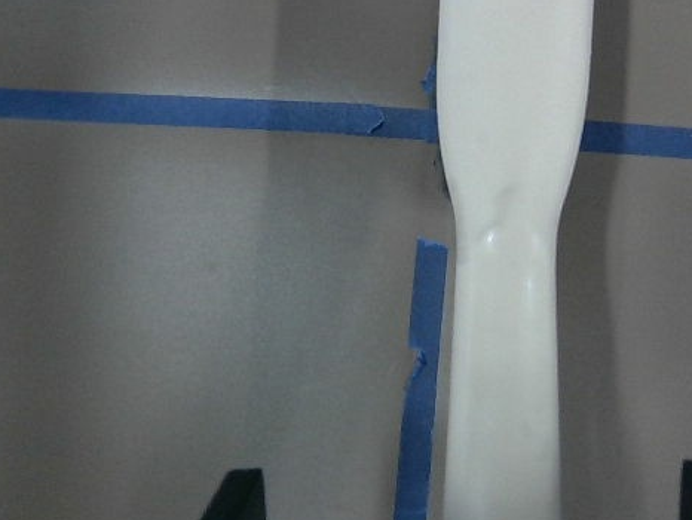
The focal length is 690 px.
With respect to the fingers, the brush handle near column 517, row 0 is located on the right.
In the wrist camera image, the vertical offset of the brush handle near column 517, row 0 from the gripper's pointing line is 11 cm up.
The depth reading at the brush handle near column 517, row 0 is 17 cm.
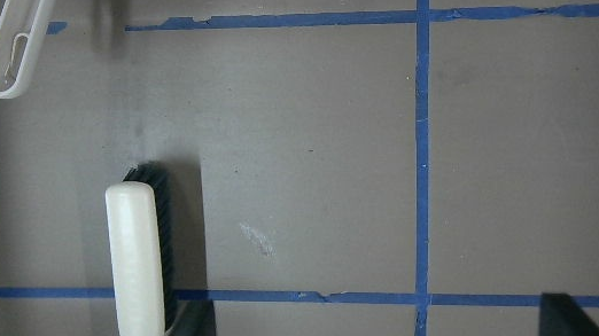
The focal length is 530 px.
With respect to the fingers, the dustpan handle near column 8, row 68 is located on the left.
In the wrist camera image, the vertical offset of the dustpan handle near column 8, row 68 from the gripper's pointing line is 7 cm up.
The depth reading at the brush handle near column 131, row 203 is 42 cm.
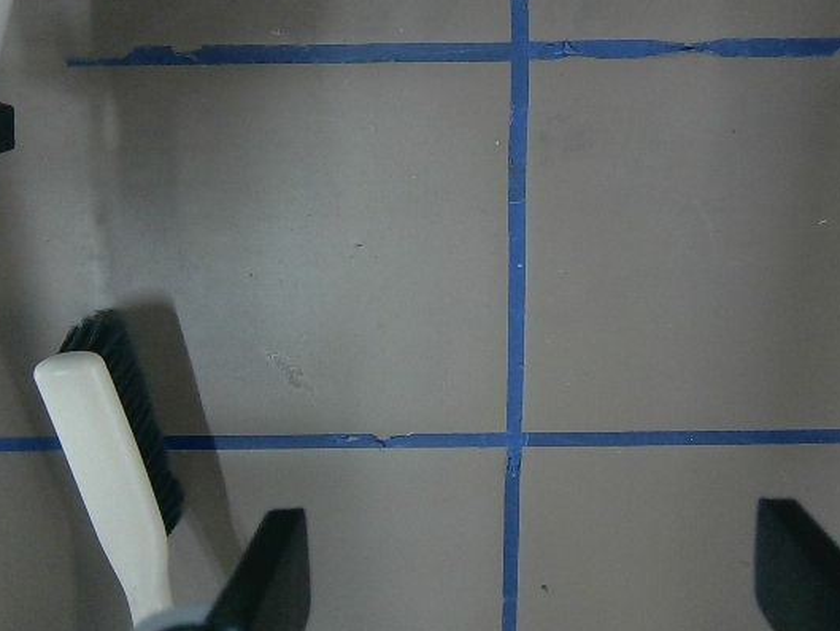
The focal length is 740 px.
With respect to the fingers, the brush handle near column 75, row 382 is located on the left.
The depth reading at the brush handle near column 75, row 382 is 40 cm.
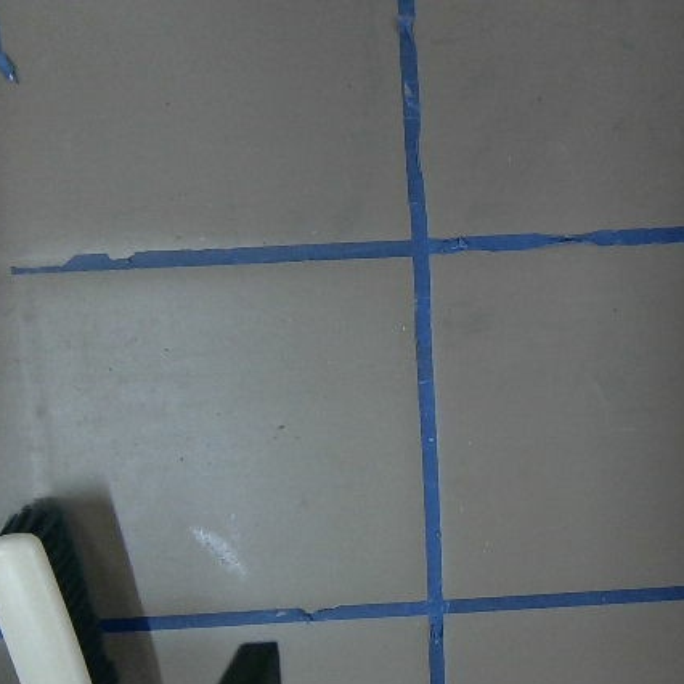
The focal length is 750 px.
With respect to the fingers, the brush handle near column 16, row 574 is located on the left.
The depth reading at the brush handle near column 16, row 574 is 43 cm.
